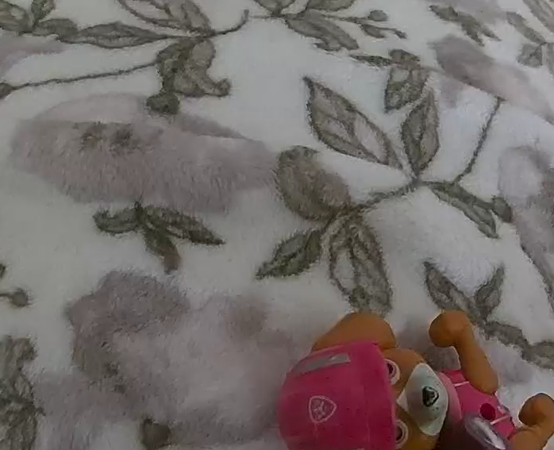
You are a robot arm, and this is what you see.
Does the camera see the floral fleece blanket seen at (155,182) from a shorter distance than point (524,161)? Return JSON.
Answer:
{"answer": true}
Who's closer to the camera, point (8,390) or point (438,227)? Return JSON.
Answer:
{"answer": "point (8,390)"}
What's the camera depth reading for point (513,183) in metres? Return JSON.
Answer:
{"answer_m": 0.181}
Find the depth of point (69,1). (in metres) Return JSON.
Answer:
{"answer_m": 0.178}
Measure the straight-line distance from the floral fleece blanket seen at (155,182) to point (69,1). (in metres) Return JSON.
Answer:
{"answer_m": 0.104}
Estimate the camera's range to point (96,259). (in metres) Return JSON.
Answer:
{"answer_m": 0.132}
Distance, point (96,259) to point (535,421) in metres? Return JSON.
Answer:
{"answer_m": 0.138}
Determine whether point (535,421) is positioned at a distance of less than 0.06 metres from the camera. Return JSON.
Answer:
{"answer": false}
